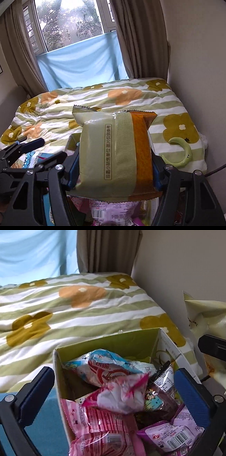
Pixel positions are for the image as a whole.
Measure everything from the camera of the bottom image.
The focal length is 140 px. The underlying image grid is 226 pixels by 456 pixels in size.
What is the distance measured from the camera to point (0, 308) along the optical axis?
67.4 centimetres

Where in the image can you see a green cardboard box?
(115,341)

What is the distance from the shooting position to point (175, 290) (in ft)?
2.576

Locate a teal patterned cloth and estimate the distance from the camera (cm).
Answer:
(41, 436), 24.1 cm

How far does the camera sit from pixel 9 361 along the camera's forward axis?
50.5cm

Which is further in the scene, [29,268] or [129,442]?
[29,268]

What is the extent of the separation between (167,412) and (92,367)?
14.6 cm

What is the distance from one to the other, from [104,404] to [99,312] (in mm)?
640

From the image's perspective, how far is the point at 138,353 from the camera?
1.109ft

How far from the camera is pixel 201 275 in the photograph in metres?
0.571

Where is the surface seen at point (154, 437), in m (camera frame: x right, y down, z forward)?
(0.056, 0.135, 0.161)

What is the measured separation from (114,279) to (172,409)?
1.034 meters

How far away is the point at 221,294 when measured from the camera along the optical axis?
494 millimetres

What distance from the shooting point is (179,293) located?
760mm

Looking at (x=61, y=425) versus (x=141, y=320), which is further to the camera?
(x=141, y=320)

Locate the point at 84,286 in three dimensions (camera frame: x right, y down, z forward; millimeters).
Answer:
(-190, -369, 861)

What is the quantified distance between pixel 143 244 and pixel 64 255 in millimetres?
696

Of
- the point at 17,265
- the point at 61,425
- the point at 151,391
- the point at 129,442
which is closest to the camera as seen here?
the point at 129,442

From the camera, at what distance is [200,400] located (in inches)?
3.00

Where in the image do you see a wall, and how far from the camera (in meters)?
(218, 245), 0.397 meters

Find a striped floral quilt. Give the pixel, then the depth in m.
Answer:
(34, 316), 0.681 m
